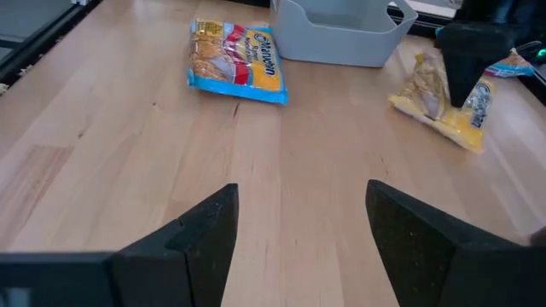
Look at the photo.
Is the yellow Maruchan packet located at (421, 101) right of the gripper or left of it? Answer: right
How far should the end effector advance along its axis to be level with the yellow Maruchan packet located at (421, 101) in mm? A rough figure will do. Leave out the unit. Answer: 261
